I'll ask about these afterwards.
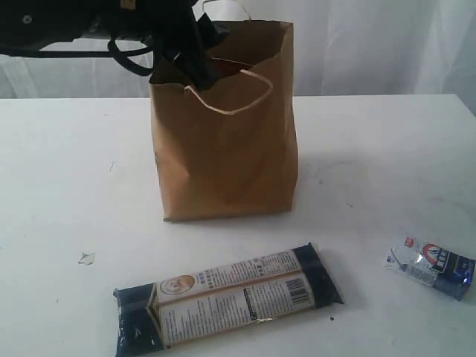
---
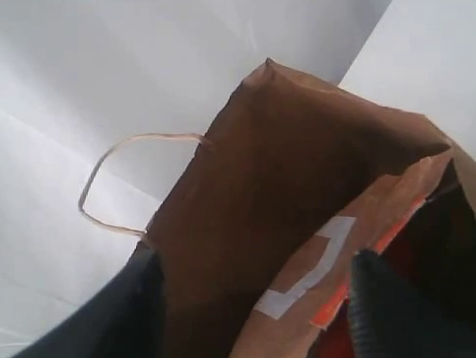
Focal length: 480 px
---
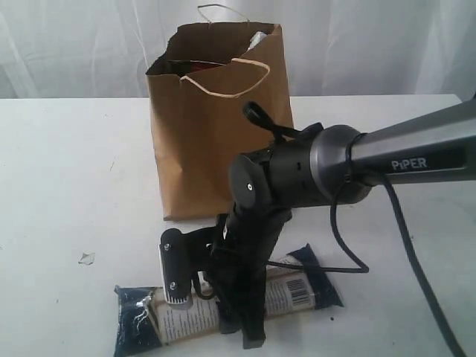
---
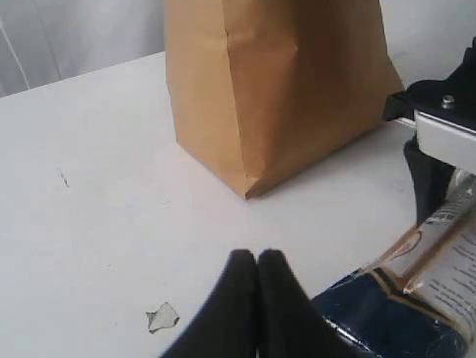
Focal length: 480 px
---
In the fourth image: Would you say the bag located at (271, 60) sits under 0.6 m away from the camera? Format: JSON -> {"result": true}
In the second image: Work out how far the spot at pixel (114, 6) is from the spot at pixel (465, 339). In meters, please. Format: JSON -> {"result_m": 0.550}
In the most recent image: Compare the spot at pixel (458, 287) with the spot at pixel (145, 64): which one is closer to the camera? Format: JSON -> {"result": "spot at pixel (458, 287)"}
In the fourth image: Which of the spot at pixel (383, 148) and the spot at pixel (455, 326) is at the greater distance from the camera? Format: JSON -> {"result": "spot at pixel (383, 148)"}
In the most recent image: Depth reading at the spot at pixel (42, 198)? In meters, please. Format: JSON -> {"result_m": 0.467}
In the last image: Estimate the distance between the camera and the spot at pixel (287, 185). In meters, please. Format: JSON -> {"result_m": 0.441}
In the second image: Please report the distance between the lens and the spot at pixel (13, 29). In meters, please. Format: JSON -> {"result_m": 0.500}
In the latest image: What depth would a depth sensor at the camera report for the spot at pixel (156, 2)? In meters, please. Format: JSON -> {"result_m": 0.779}
